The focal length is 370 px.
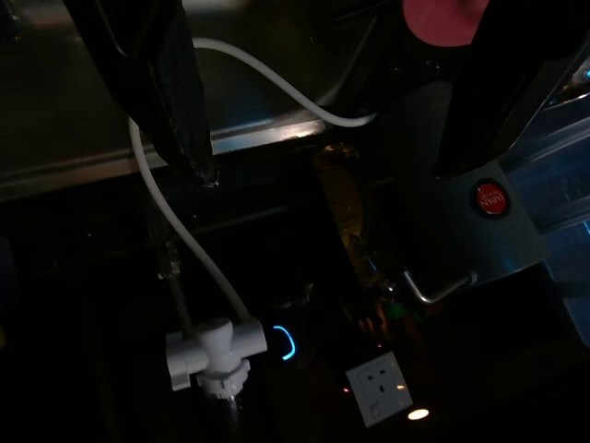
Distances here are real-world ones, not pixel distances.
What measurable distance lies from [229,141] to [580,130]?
47.5 centimetres

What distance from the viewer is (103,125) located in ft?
1.431

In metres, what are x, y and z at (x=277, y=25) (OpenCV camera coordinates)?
(-0.020, -0.261, 0.466)

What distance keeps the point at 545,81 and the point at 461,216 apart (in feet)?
1.220

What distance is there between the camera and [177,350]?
0.982 ft

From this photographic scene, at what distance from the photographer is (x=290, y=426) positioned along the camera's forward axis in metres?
0.498

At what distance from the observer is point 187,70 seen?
0.257 feet

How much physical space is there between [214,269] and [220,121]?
0.193 meters

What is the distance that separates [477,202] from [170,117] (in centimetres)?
40.3

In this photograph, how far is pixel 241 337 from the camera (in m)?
0.313

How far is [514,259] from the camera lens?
0.392 metres

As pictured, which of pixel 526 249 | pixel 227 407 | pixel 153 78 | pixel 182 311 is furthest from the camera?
pixel 182 311

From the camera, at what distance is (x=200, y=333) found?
30.0 centimetres

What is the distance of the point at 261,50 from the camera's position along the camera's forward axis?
1.525ft

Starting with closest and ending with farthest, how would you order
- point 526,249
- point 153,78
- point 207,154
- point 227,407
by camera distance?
point 153,78
point 207,154
point 227,407
point 526,249

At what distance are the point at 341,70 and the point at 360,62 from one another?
0.034m

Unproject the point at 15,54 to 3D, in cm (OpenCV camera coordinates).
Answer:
(-31.7, -19.9, 41.7)

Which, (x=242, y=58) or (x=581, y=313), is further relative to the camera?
(x=581, y=313)

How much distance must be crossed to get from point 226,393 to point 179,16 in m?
0.294

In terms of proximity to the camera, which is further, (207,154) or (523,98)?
(207,154)

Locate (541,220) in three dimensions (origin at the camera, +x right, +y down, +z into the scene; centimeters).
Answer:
(36.8, -1.3, 53.4)

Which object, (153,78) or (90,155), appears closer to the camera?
(153,78)

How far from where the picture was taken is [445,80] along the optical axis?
447 mm
